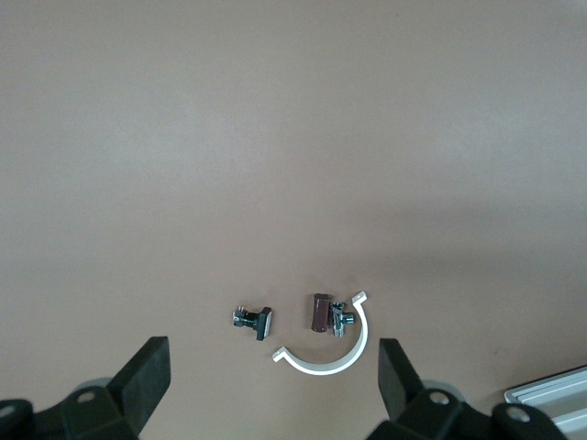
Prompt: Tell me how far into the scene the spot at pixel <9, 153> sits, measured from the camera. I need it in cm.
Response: 60.0 cm, roughly.

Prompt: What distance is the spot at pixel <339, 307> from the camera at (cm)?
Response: Looks like 61.6 cm.

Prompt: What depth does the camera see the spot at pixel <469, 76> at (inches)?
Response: 22.5 in.

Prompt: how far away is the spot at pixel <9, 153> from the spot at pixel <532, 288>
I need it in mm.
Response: Just about 934 mm.

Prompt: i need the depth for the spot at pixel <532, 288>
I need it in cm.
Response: 62.0 cm.

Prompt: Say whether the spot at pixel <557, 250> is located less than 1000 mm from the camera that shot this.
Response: Yes

